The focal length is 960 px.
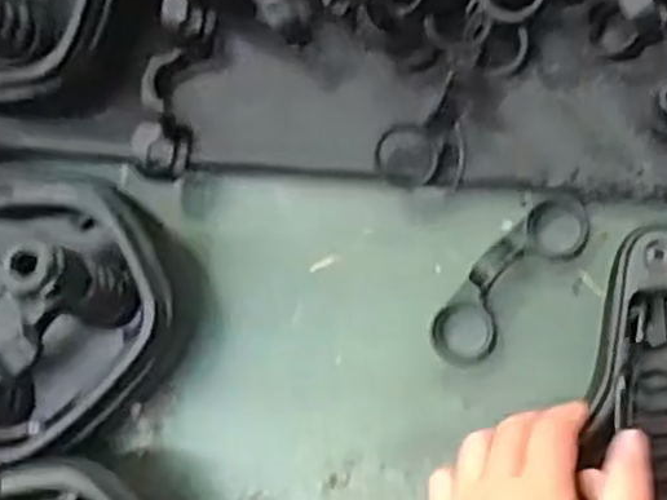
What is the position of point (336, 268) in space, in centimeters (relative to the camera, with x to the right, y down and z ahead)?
(0.4, 1.3, 63.5)

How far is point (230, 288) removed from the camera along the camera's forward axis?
0.654 metres

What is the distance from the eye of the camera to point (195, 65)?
0.651 m

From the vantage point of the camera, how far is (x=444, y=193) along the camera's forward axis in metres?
0.606

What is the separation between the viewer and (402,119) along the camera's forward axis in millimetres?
620

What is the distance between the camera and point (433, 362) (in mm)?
606

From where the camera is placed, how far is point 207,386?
2.123ft

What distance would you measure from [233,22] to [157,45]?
5.7 centimetres

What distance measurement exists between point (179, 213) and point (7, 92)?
118 mm

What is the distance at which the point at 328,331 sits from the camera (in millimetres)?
633

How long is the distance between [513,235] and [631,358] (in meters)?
0.106

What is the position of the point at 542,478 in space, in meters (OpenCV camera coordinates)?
(0.101, 0.111, 0.450)

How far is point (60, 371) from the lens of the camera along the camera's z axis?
61.9cm

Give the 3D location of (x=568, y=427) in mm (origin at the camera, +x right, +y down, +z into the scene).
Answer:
(119, 90, 473)

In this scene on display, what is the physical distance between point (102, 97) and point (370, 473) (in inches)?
11.96

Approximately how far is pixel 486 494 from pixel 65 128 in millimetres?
374

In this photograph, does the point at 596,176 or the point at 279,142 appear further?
the point at 279,142

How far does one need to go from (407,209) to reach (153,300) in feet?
0.538

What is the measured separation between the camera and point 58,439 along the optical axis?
0.606 meters
